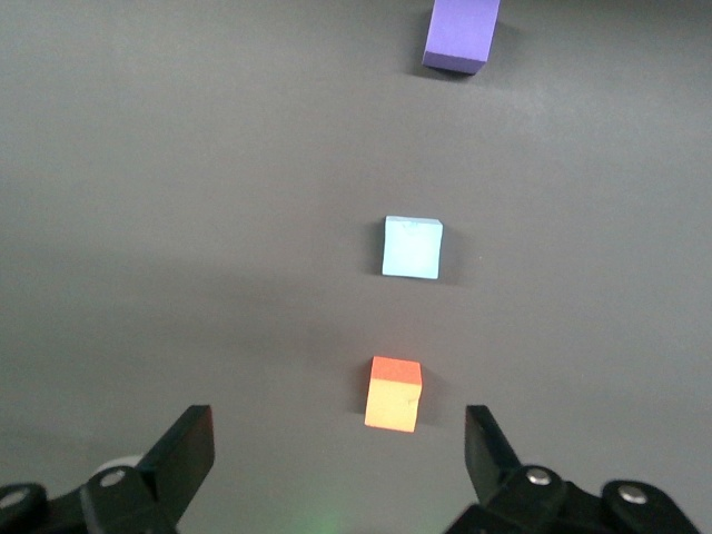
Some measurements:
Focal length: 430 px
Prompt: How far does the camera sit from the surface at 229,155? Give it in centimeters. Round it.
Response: 52 centimeters.

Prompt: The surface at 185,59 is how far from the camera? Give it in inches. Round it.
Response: 20 inches.

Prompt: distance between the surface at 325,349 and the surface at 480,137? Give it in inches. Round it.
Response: 13 inches.

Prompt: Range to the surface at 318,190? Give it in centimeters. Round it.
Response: 52 centimeters.

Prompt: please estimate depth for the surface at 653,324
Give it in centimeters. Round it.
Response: 53 centimeters.

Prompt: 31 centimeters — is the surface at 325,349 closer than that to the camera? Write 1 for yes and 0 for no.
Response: 0

